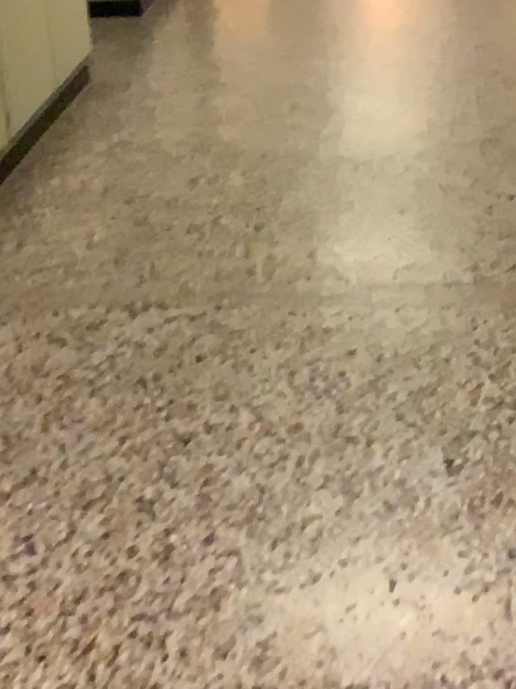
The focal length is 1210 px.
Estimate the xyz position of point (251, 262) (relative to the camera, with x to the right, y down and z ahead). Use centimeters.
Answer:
(-2, -24, 355)

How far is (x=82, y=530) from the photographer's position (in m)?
2.45

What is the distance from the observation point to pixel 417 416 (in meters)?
2.77

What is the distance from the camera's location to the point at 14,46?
436 cm

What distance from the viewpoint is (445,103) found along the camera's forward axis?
4.80 metres

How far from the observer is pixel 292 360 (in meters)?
3.03

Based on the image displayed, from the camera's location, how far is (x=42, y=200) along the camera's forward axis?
4090 millimetres

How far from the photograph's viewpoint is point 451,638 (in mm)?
2130

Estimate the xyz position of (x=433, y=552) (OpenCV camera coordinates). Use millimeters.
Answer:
(335, 392, 2337)

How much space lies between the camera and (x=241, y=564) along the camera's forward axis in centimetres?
234

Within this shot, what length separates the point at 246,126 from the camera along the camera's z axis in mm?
4667

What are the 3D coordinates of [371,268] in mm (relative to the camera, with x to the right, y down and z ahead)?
(328, -218, 3480)
